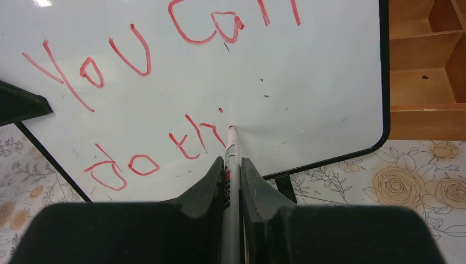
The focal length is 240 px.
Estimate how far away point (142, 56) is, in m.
0.18
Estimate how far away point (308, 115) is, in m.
0.20
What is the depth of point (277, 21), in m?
0.17
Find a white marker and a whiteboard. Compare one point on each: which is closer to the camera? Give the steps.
White marker: at (230, 250), depth ~ 8.4 cm
Whiteboard: at (160, 63), depth ~ 18.1 cm
Comparison: 8.4 < 18.1
Closer: white marker
